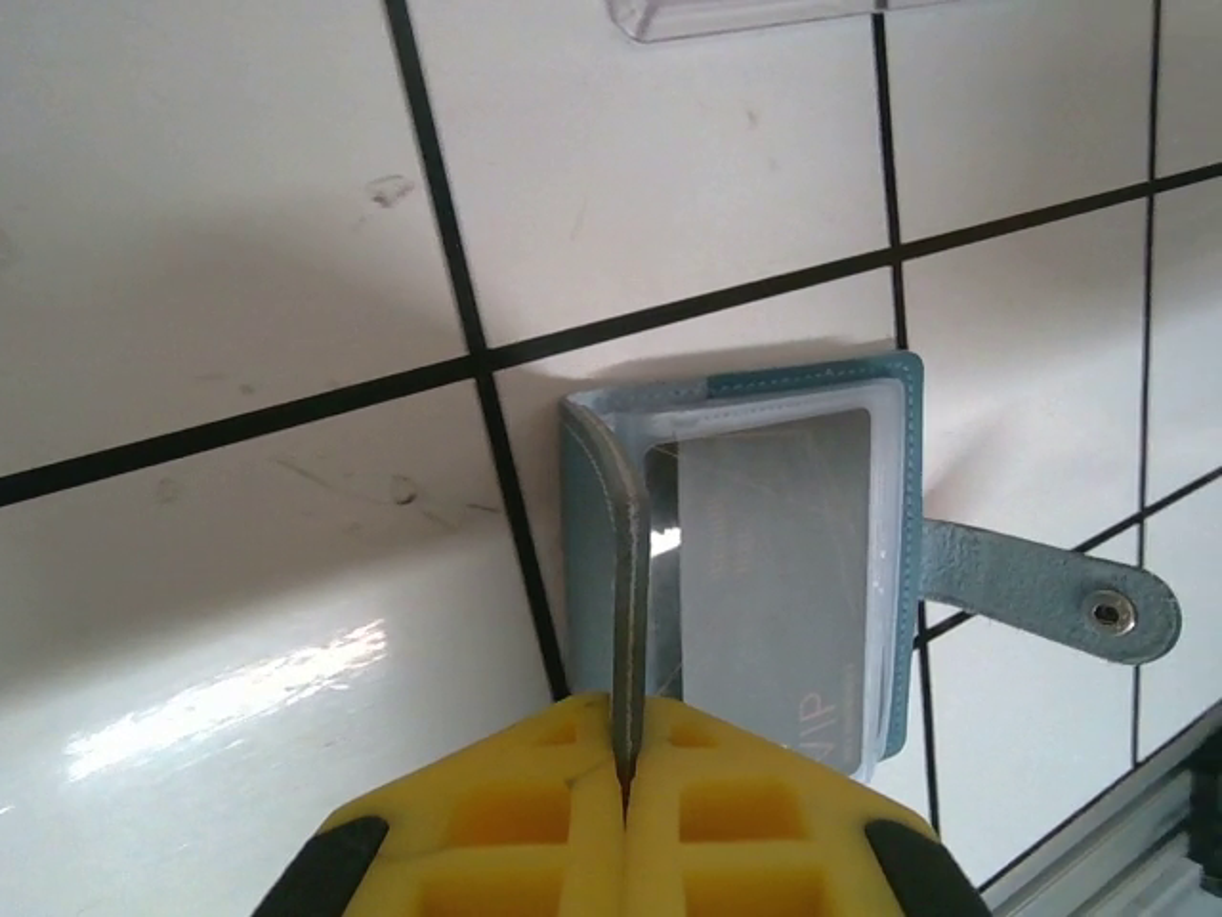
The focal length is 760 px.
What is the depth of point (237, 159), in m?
0.108
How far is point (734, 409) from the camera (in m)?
0.142
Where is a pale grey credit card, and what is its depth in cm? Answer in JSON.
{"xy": [774, 554], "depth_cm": 15.1}
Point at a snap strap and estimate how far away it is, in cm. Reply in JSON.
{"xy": [1070, 597], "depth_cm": 15.7}
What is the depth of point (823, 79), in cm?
15.2
